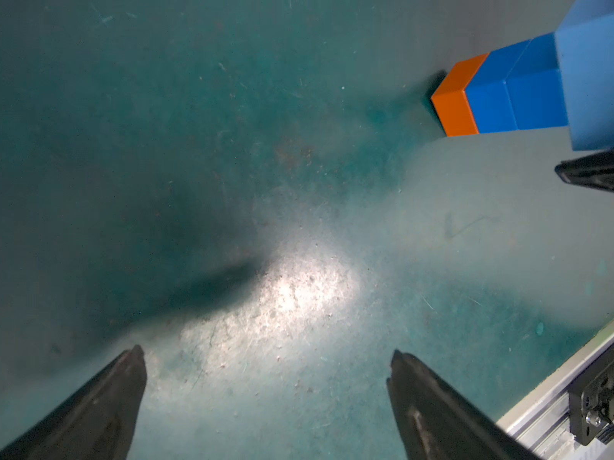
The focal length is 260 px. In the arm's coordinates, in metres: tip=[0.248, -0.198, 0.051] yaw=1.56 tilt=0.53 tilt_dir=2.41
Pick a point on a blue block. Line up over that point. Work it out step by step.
Blue block: pixel (542, 83)
Where the gripper would land: (240, 322)
Offset right in the picture: about 0.122 m
Offset up in the picture: about 0.105 m
Picture right, in the arm's axes = (cos(yaw), sin(yaw)) = (cos(1.56), sin(1.56)) = (0.011, 1.000)
Picture up, in the arm's axes = (-sin(yaw), cos(yaw)) = (-1.000, 0.011)
Move = offset right * picture right + offset up * picture up = 0.122 * (0.011, 1.000) + 0.105 * (-1.000, 0.011) = (-0.104, 0.123) m
Target = tip + move = (0.248, -0.198) + (-0.104, 0.123) = (0.144, -0.075) m
Length of the move = sqrt((-0.104)^2 + 0.123^2) = 0.161 m
Already lined up (within 0.02 m)? 0.161 >= 0.02, so no
